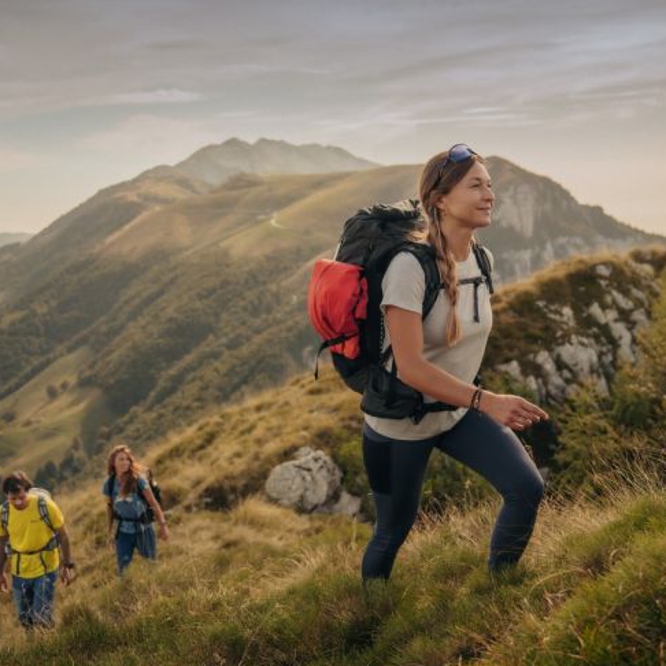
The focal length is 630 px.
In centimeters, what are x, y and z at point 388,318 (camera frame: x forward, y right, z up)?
(332, 29, 8)

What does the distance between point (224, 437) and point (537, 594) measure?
15.8m

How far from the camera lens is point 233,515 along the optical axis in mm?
12364

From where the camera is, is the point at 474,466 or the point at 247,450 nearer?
the point at 474,466

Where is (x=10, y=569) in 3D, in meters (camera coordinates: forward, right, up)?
(7.56, -3.80, -2.78)

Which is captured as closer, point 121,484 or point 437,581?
point 437,581

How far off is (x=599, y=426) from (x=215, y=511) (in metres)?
8.47

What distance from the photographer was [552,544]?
404 cm

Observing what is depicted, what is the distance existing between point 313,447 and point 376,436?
1149 cm

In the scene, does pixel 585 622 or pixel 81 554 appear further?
pixel 81 554

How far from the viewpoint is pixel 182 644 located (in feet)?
14.5

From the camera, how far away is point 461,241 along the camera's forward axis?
11.8 ft

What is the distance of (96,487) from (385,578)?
18227 mm

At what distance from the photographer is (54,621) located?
5705 mm

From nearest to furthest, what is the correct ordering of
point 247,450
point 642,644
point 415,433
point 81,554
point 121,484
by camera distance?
point 642,644, point 415,433, point 121,484, point 81,554, point 247,450

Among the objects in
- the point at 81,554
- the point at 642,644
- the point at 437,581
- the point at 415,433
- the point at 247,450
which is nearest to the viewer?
the point at 642,644

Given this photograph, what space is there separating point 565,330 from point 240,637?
17.5 m

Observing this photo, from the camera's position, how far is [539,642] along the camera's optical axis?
9.06 feet

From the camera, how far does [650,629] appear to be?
2.53 meters

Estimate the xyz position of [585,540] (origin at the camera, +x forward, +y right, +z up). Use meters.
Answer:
(3.76, 1.50, -1.23)

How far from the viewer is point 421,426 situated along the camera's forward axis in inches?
142

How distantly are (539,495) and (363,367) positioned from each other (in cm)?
121

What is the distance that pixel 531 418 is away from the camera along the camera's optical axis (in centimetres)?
326
